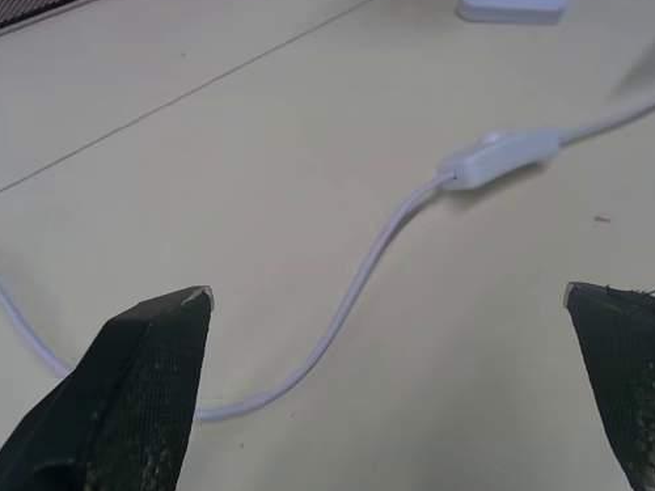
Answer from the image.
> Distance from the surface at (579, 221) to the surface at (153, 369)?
209 mm
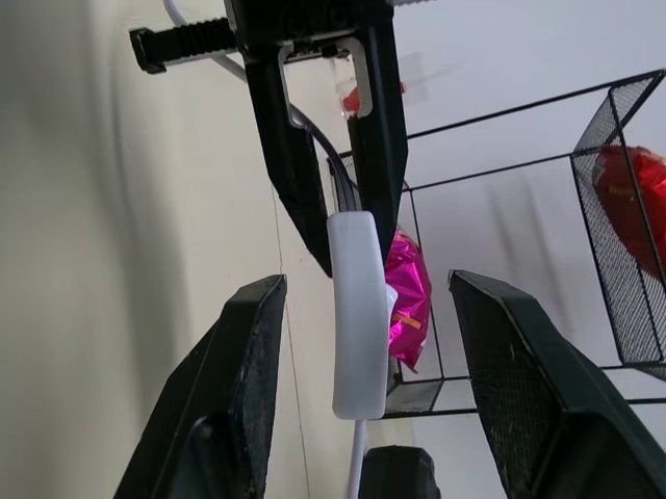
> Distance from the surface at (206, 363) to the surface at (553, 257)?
685 mm
